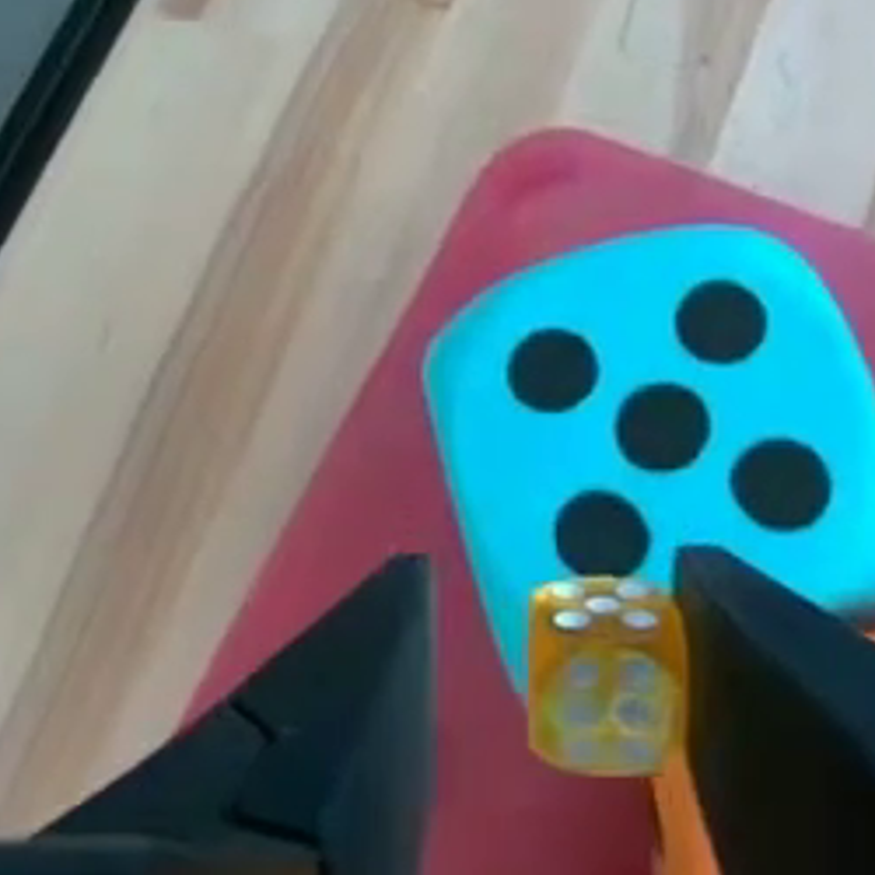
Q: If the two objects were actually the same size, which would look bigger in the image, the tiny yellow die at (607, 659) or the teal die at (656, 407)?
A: the tiny yellow die
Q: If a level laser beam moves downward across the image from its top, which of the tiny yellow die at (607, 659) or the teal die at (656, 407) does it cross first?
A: the teal die
